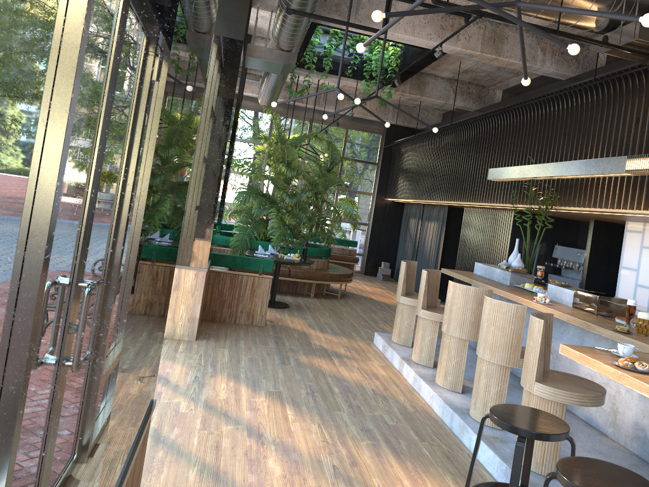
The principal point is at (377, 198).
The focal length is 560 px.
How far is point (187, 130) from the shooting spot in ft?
6.13

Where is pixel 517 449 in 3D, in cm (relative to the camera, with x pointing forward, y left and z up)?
(274, -68, -122)

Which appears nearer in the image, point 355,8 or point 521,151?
point 355,8

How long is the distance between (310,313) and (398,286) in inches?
86.8

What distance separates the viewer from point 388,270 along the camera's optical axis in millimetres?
14155

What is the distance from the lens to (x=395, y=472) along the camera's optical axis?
3.66 meters

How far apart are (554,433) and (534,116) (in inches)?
223

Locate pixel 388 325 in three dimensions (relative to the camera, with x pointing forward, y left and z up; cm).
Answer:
(847, -16, -191)

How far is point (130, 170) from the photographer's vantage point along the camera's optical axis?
1.24 m

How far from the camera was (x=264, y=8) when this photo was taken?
23.2ft

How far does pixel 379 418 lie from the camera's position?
4.57m

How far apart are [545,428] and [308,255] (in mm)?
7691

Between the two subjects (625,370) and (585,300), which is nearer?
(625,370)

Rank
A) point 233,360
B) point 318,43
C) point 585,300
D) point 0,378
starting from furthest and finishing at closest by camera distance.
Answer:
point 318,43
point 233,360
point 585,300
point 0,378

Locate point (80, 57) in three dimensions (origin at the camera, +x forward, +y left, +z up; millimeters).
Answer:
(1215, 643, 305)

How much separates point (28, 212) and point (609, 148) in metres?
5.93

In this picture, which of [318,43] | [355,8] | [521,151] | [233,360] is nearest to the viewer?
[233,360]

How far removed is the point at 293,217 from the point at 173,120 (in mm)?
10008

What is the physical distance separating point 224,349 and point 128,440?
4412mm

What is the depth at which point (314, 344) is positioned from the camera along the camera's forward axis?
6645 millimetres

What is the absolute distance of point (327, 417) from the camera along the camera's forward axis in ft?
14.5

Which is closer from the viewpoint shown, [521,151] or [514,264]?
[514,264]

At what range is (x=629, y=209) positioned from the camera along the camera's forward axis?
5606 mm
